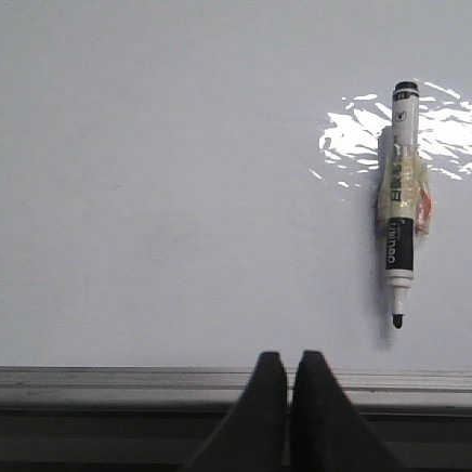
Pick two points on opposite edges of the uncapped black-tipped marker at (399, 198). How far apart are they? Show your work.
Real span ≈ 13.4 cm
Edge pixels: (398, 328), (401, 82)
Span in pixels = √((401 − 398)² + (328 − 82)²) = 246 px
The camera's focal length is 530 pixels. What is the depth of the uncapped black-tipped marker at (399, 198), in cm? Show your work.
Distance from the camera = focal length × real span ÷ span in pixels = 530 × 13.4 ÷ 246 = 28.9 cm
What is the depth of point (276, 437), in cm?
8.1
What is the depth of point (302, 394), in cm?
9.4
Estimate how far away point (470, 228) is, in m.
0.307
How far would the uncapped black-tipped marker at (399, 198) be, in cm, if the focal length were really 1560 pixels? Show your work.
Distance from the camera = focal length × real span ÷ span in pixels = 1560 × 13.4 ÷ 246 = 85.0 cm
